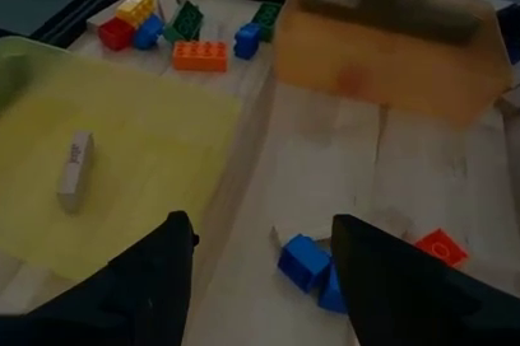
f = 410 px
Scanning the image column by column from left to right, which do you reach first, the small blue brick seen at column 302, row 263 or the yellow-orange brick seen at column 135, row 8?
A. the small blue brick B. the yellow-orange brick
B. the yellow-orange brick

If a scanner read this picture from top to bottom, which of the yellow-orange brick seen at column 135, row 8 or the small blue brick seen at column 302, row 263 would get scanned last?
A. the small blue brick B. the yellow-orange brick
A. the small blue brick

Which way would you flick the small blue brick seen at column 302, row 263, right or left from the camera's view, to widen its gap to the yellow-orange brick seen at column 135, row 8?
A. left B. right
B. right

